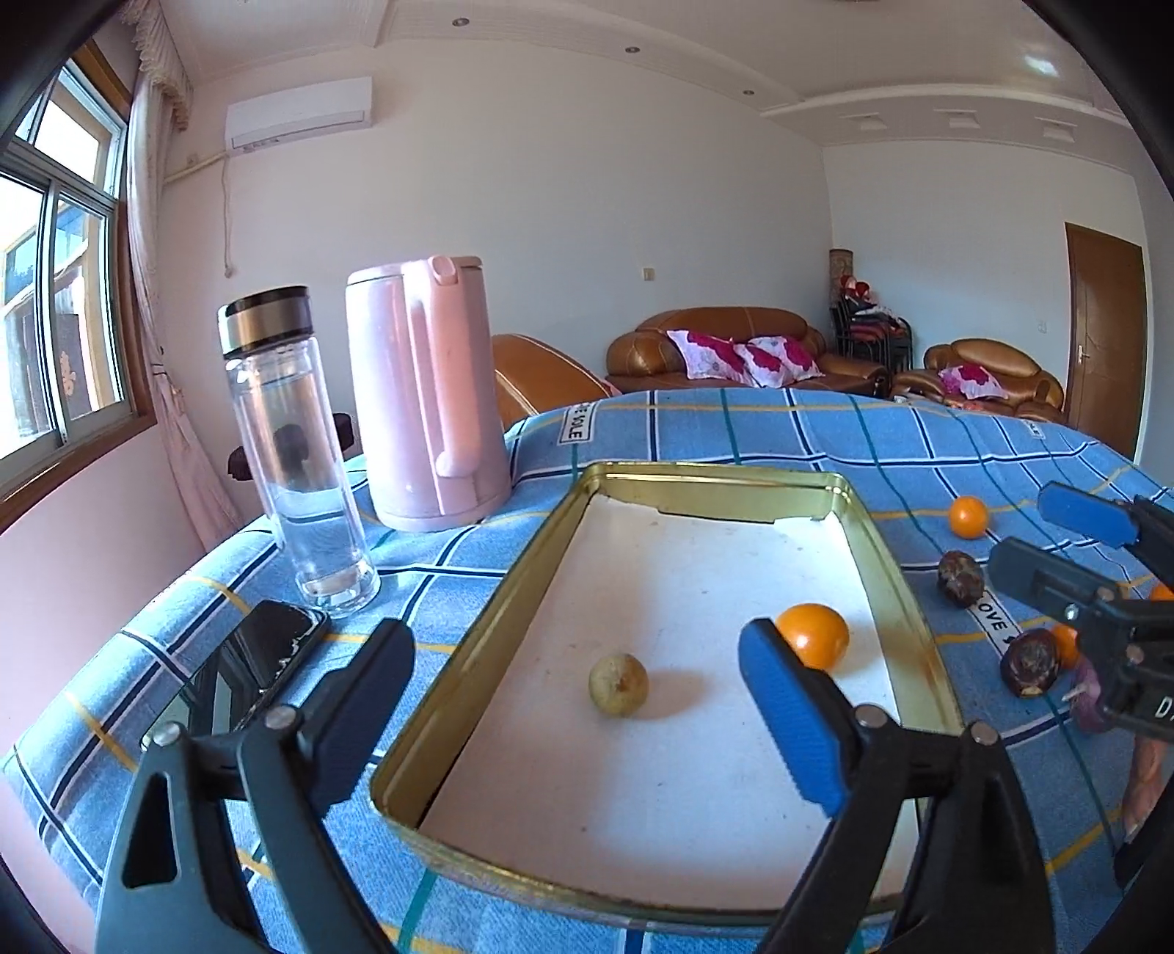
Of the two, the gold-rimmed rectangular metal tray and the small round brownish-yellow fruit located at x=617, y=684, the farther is the small round brownish-yellow fruit.
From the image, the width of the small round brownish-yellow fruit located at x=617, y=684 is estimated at 2.5 cm.
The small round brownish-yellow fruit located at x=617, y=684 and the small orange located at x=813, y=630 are 9.2 cm apart.
